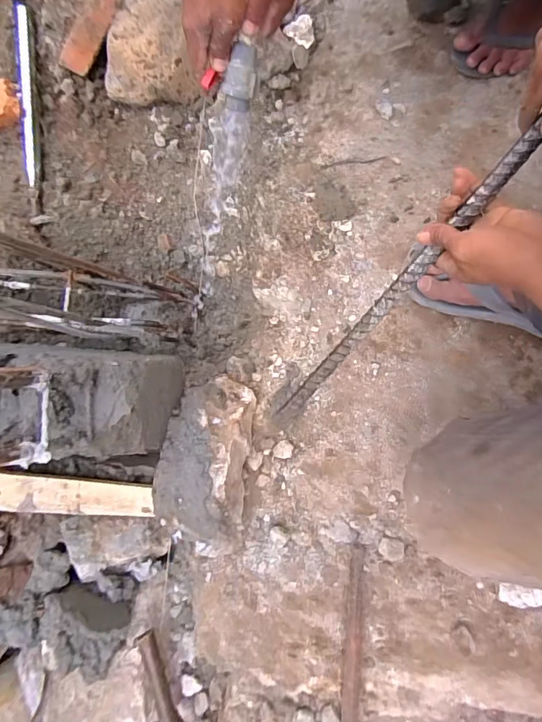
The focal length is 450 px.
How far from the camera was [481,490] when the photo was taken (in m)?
0.44

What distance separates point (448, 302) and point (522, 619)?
436mm

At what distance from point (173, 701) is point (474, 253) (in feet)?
2.52

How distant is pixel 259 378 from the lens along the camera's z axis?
71.8 centimetres

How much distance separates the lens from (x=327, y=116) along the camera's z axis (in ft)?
2.25

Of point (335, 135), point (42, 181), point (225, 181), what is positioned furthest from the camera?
point (42, 181)

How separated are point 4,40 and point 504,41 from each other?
3.012ft

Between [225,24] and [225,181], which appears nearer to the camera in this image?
[225,24]

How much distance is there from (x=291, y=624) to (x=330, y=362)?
15.10 inches

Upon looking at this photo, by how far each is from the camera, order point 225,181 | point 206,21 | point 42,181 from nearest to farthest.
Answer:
point 206,21, point 225,181, point 42,181

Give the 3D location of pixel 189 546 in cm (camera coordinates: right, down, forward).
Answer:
(-10.0, 24.1, 71.9)

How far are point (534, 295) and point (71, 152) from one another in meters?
0.84

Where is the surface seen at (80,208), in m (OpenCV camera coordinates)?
(-0.340, -0.294, 0.843)

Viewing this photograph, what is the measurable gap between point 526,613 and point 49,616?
636mm

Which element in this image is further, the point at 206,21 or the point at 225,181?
the point at 225,181

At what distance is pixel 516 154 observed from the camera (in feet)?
1.15

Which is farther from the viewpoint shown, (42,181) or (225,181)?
(42,181)

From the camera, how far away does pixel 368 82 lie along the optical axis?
2.153 ft

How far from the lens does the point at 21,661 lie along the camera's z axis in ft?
2.65

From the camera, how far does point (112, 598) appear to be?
74.4 cm

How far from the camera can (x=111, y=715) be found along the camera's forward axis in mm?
769

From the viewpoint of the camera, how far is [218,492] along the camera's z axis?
25.34 inches

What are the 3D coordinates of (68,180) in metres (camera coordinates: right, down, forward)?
(-0.365, -0.347, 0.842)
